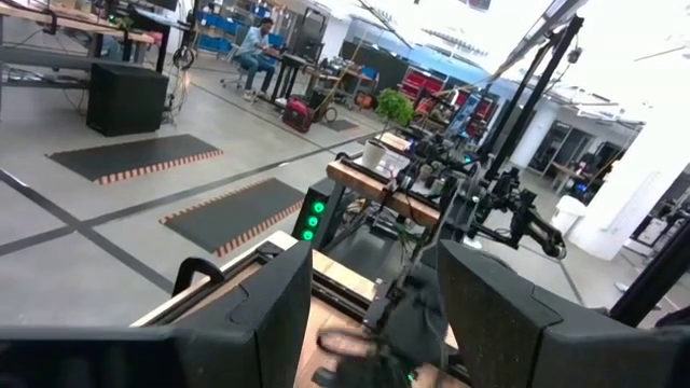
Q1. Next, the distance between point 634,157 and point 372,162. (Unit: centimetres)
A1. about 458.8 centimetres

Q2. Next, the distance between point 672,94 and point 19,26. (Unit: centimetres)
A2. about 719.3 centimetres

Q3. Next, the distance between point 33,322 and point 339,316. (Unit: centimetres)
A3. about 148.5 centimetres

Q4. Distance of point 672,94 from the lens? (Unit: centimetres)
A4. about 445.0 centimetres

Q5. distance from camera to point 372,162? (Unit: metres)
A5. about 2.096 metres

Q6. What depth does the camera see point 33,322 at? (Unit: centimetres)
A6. about 147.0 centimetres

